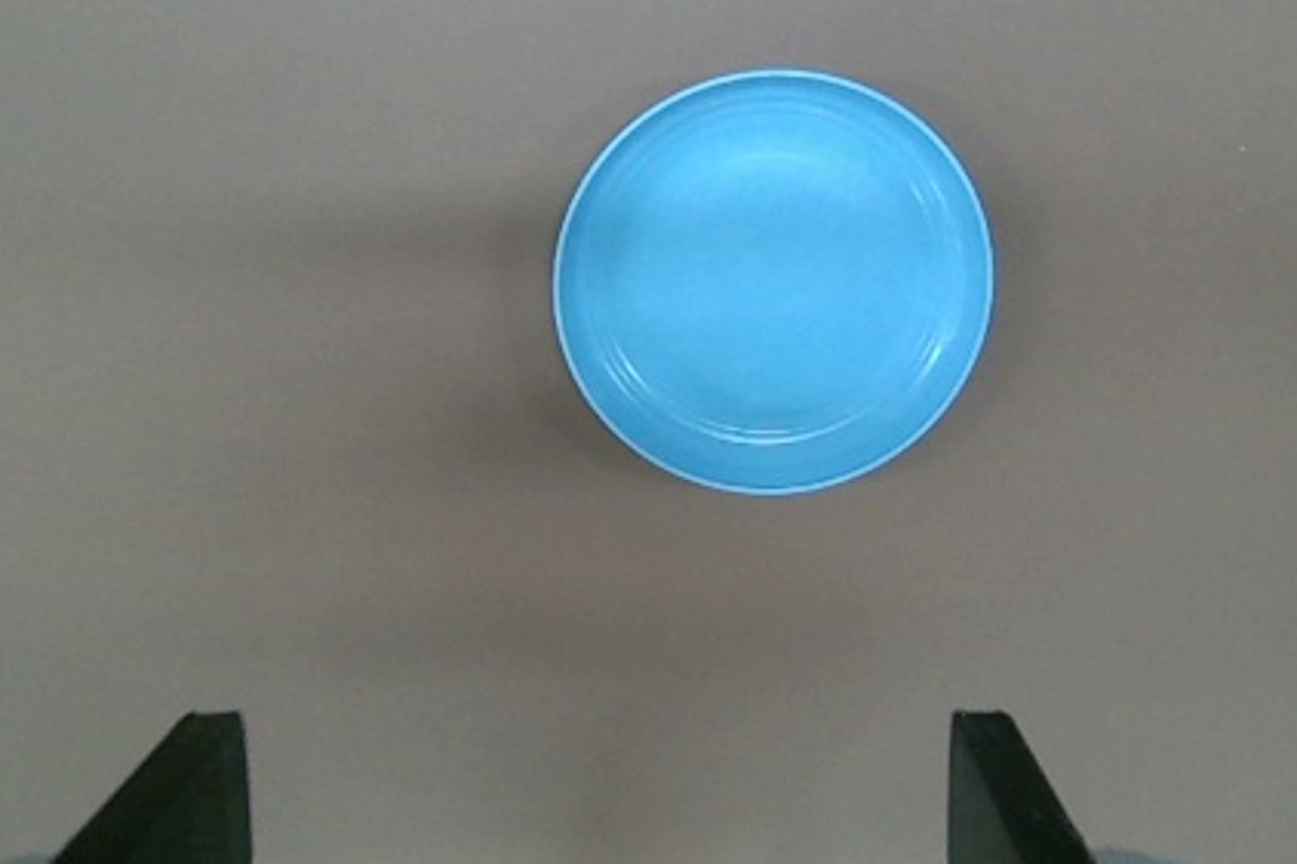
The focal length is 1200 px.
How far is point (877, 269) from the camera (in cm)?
55.3
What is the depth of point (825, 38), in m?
0.53
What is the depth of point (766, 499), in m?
0.59
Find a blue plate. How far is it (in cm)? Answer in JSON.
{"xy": [772, 290], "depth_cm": 55.6}
